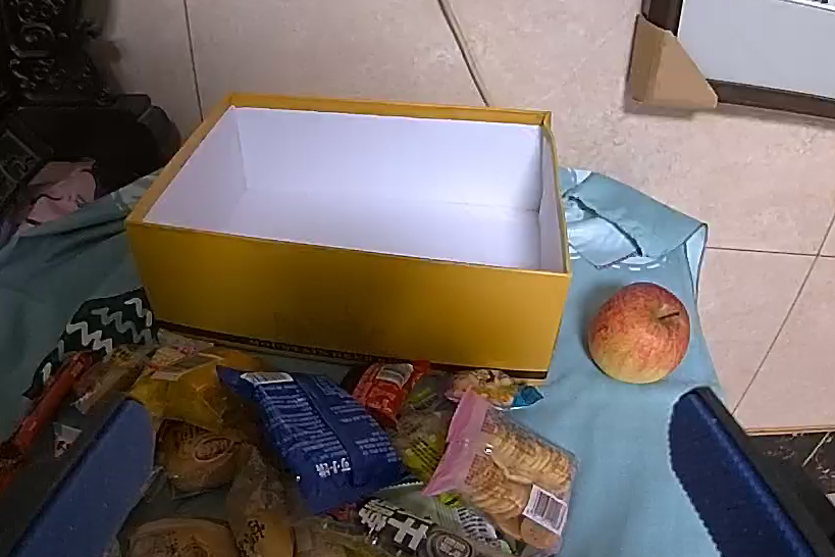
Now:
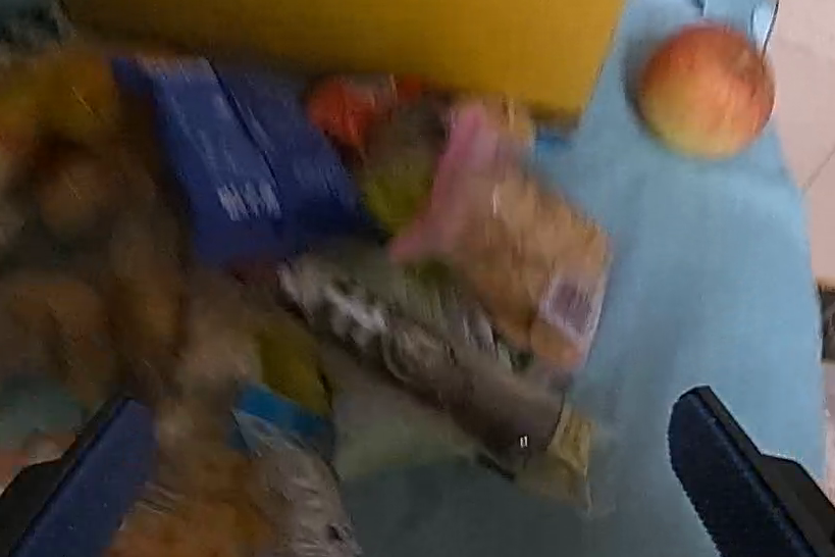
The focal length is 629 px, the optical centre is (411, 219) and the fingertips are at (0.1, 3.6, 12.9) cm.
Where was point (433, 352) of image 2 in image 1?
[458, 548]
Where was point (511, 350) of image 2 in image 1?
[509, 542]
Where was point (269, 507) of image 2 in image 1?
out of view
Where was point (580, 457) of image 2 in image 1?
out of view
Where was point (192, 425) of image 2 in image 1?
out of view
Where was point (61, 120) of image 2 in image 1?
[182, 410]
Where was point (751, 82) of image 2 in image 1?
[669, 325]
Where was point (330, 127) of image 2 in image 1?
[371, 405]
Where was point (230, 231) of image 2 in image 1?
[322, 485]
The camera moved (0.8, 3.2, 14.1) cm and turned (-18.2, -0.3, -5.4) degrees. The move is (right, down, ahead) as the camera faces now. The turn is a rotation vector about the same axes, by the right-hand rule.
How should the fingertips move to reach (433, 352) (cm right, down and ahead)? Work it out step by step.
Match in image 1: (458, 548)
Lens distortion: too large to triangulate
Depth ≈ 20.8 cm
Right of the camera = (x - centre x) · depth / focal length = (433 - 411) · 20.8 / 629 = 0.7 cm
Down from the camera = (y - centre y) · depth / focal length = (352 - 219) · 20.8 / 629 = 4.4 cm
Offset = (right, down, depth) - fingertips = (0.7, 4.4, 20.8) - (0.1, 3.6, 12.9) = (0.6, 0.8, 7.9) cm
Between the fingers? no
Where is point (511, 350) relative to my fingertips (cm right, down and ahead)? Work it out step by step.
Match in image 1: (509, 542)
Lens distortion: too large to triangulate
Depth ≈ 25.4 cm
Right of the camera = (x - centre x) · depth / focal length = (511 - 411) · 25.4 / 629 = 4.0 cm
Down from the camera = (y - centre y) · depth / focal length = (350 - 219) · 25.4 / 629 = 5.3 cm
Offset = (right, down, depth) - fingertips = (4.0, 5.3, 25.4) - (0.1, 3.6, 12.9) = (3.9, 1.7, 12.5) cm
Between the fingers? no
